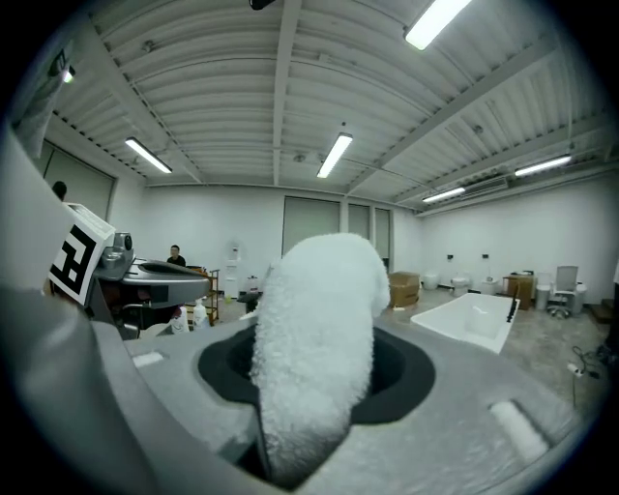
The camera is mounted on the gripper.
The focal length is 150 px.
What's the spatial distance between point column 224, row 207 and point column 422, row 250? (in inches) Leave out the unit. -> 258.6
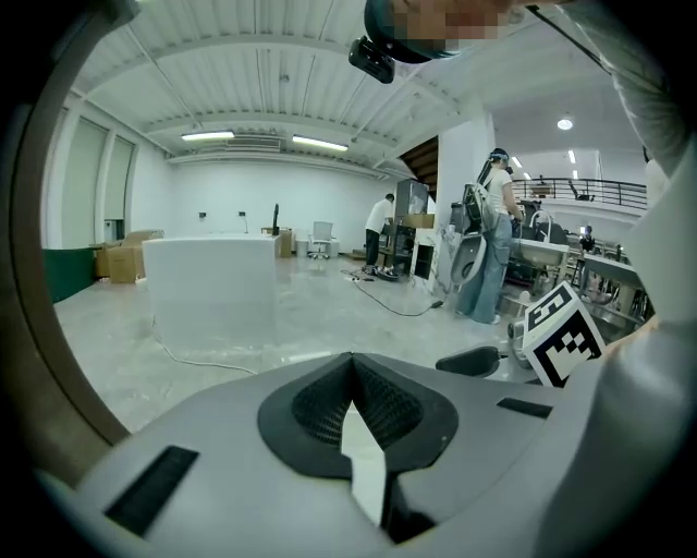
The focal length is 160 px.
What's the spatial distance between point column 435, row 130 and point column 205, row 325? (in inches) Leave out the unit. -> 164.0
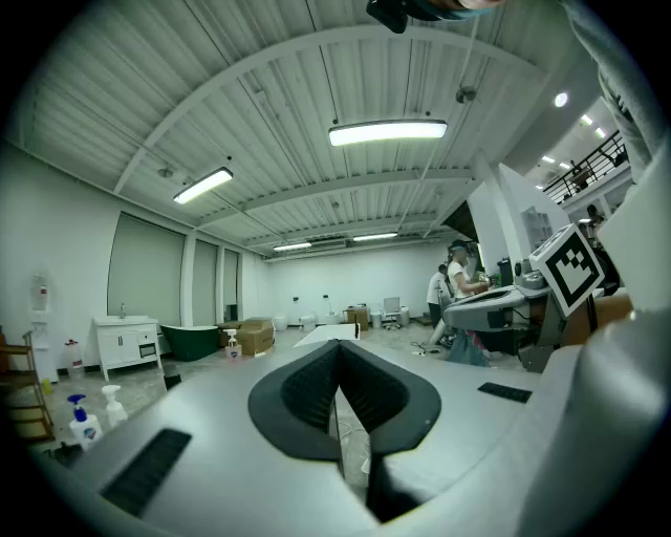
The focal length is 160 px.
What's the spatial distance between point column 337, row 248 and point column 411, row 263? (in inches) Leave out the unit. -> 102.1
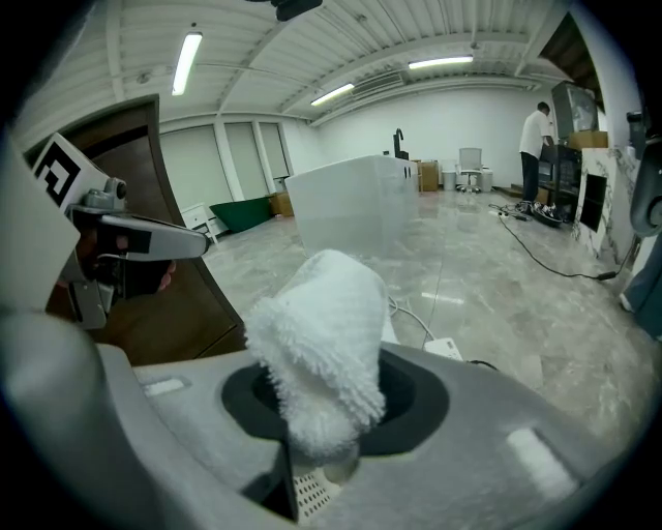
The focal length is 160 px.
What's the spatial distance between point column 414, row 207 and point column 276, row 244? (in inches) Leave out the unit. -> 59.5
